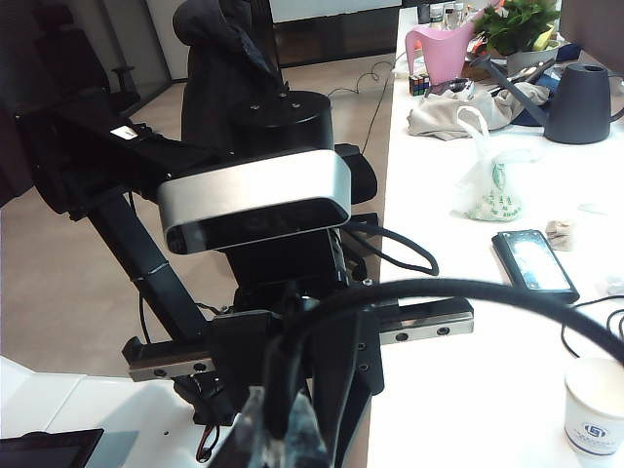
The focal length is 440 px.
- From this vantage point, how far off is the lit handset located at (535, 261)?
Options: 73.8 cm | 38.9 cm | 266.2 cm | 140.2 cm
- 73.8 cm
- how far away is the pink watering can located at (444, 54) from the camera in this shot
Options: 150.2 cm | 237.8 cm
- 150.2 cm
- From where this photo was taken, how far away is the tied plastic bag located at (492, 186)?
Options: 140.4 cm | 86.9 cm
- 86.9 cm
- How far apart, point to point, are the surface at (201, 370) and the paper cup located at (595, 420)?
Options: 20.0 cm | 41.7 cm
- 41.7 cm
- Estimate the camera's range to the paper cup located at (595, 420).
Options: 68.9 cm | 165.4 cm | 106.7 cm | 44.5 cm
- 44.5 cm
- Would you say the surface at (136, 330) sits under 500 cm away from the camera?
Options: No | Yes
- Yes
